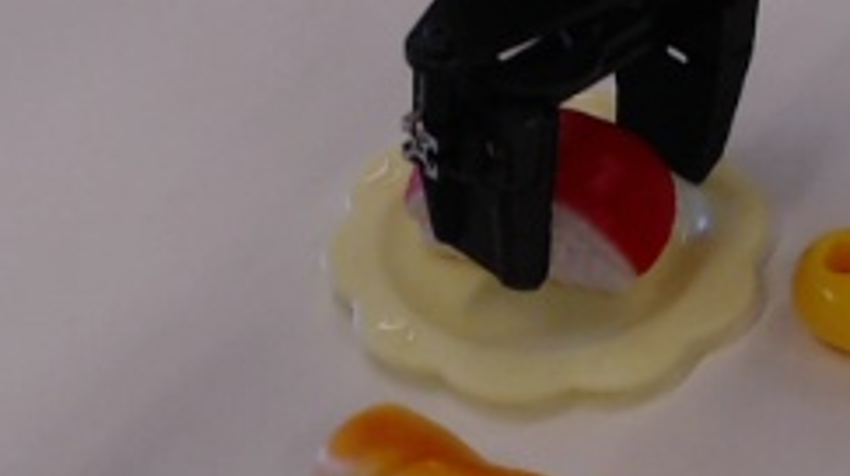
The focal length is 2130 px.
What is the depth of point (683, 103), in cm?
48.2
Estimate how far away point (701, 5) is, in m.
0.46
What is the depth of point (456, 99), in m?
0.42
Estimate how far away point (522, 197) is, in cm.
43.2
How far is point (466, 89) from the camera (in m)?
0.42
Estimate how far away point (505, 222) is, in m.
0.43
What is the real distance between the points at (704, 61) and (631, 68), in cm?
2.4
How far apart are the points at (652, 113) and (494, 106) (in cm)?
8.0
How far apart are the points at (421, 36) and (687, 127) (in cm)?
9.3
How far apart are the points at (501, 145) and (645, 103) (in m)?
0.08
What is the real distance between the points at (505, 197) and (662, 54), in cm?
6.9
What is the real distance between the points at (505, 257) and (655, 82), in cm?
6.6
